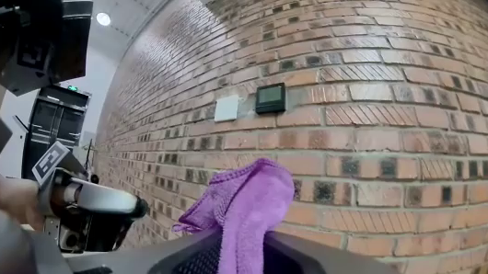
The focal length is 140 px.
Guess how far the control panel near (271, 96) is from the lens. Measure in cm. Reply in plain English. Relative to the camera, the control panel near (271, 96) sits at a depth of 37.8 cm.
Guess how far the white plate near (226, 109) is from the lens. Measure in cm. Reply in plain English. Relative to the camera, the white plate near (226, 109) sits at a depth of 46.3 cm.
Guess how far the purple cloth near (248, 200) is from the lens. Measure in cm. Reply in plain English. Relative to the camera, the purple cloth near (248, 200) sits at a depth of 9.5 cm.
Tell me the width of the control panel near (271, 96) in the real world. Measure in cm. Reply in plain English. To fit around the control panel near (271, 96), the fingers should spread 8.9 cm.
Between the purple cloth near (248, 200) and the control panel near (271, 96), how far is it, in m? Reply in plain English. The distance from the control panel near (271, 96) to the purple cloth near (248, 200) is 0.362 m.
